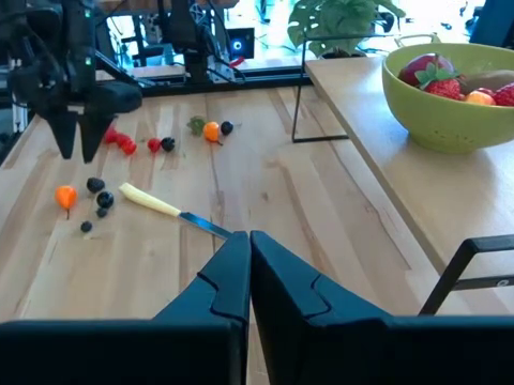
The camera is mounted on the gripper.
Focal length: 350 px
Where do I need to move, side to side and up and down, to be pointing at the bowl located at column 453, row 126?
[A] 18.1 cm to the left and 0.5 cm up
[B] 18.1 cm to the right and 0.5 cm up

[B]

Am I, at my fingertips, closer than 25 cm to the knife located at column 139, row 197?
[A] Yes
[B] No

[B]

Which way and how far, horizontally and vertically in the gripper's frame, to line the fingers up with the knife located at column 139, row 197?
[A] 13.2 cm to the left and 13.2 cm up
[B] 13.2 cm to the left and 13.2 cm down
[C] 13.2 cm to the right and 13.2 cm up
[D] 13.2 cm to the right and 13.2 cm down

[B]

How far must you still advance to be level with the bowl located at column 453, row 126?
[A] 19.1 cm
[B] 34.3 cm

[A]

